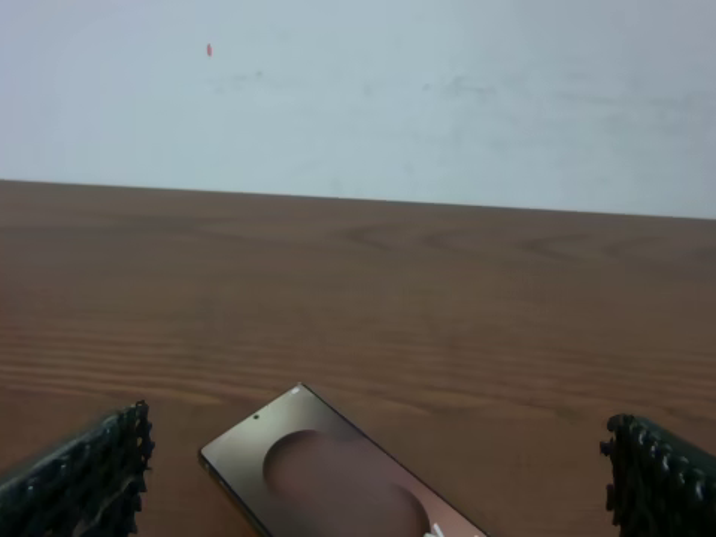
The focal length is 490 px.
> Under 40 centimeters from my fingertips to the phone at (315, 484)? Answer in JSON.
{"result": true}
